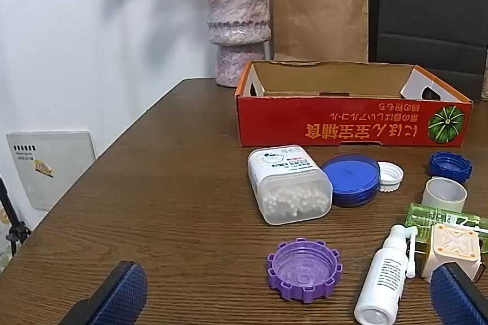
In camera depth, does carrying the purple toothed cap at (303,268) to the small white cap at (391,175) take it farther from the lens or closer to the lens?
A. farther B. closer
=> A
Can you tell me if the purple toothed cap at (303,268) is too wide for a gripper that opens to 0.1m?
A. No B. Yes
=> A
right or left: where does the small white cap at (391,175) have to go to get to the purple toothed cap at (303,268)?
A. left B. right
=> A
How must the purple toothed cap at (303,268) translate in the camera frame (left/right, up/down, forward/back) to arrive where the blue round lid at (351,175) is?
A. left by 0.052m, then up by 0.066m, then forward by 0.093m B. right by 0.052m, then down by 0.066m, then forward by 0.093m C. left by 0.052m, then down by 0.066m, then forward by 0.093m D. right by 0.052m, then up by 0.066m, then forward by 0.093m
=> D
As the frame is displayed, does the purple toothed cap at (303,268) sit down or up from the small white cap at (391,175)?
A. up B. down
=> B
